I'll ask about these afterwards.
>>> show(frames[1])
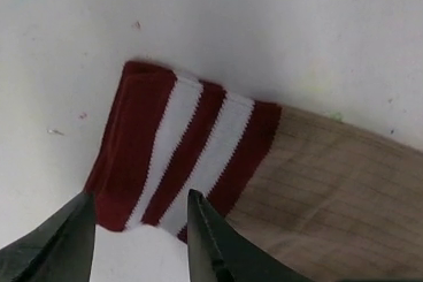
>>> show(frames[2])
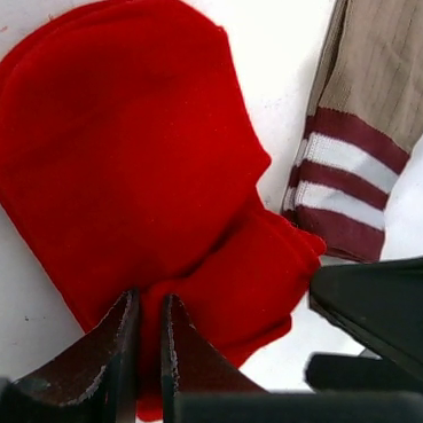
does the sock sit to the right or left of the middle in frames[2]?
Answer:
left
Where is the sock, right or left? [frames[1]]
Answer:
right
